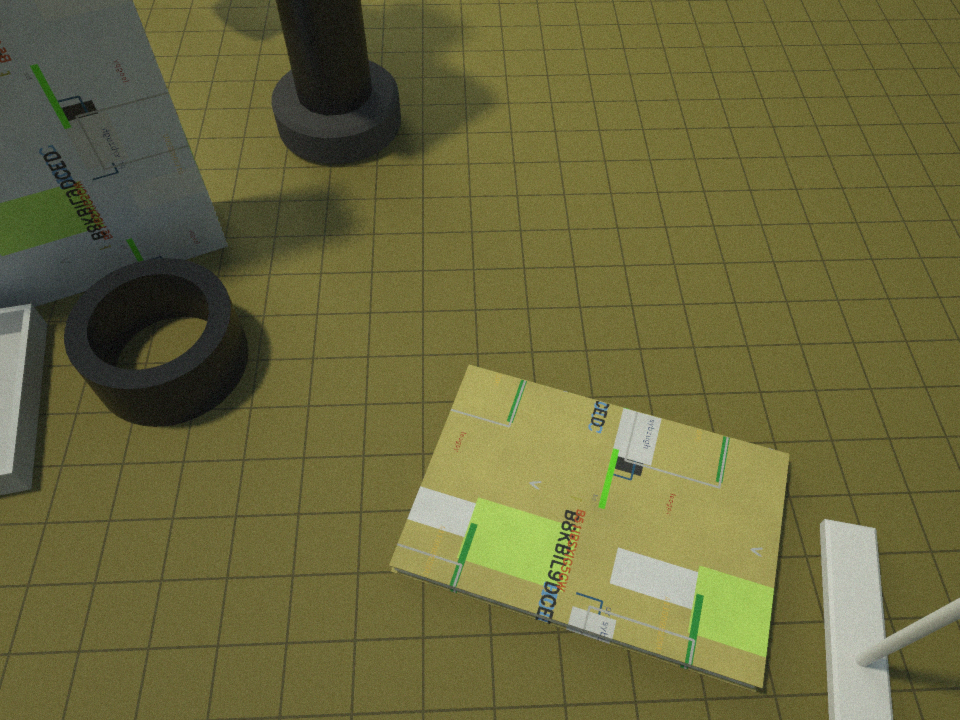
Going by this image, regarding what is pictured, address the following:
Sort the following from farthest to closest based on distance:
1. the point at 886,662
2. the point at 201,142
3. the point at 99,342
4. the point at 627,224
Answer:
the point at 201,142, the point at 627,224, the point at 99,342, the point at 886,662

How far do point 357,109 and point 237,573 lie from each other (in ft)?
1.233

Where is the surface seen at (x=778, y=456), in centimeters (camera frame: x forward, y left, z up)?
(48.5, -18.8, -6.1)

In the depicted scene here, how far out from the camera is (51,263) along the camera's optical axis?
1.754 ft

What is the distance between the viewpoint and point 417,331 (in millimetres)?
550

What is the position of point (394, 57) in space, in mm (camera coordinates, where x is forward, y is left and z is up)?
(722, 80, 284)

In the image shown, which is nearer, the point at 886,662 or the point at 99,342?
the point at 886,662

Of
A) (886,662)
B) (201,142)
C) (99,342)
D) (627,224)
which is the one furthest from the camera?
(201,142)

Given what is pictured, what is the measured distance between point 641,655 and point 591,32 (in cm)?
57.7

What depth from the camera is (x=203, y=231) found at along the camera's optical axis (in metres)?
0.570

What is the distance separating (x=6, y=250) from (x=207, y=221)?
0.130 m

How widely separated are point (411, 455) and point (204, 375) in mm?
140

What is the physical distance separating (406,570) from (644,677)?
0.144 m

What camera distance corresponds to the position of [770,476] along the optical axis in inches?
18.78

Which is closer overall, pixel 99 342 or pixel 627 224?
pixel 99 342

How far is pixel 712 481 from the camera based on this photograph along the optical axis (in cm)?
47.5

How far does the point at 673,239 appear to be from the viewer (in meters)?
0.600

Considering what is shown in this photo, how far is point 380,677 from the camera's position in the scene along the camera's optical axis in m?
0.422

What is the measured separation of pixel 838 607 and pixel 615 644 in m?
0.127

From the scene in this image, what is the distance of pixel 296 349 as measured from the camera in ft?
1.773

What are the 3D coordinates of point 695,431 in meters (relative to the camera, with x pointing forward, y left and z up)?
(0.494, -0.138, -0.046)

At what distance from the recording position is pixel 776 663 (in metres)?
0.428

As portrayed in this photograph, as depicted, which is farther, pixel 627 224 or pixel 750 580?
pixel 627 224
